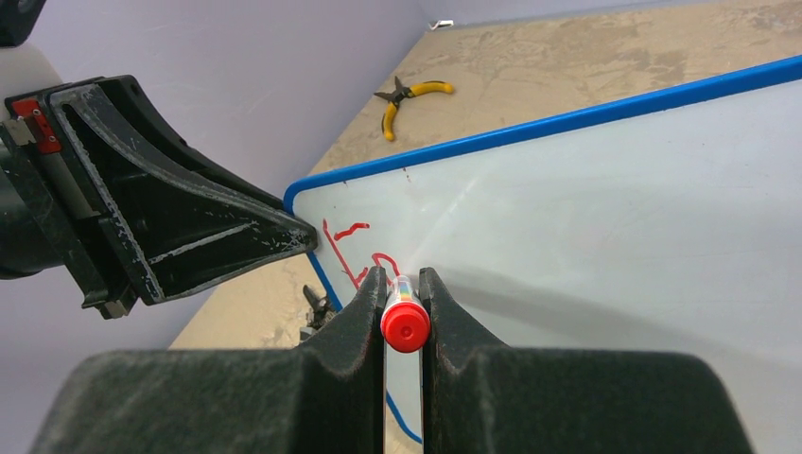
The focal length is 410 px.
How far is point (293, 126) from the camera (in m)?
0.623
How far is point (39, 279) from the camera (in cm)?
47.3
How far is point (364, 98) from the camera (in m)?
0.692
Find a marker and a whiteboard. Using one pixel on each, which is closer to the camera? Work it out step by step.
Marker: at (405, 317), depth ≈ 9.3 cm
Whiteboard: at (600, 221), depth ≈ 15.4 cm
Depths: 9.3 < 15.4
Closer: marker
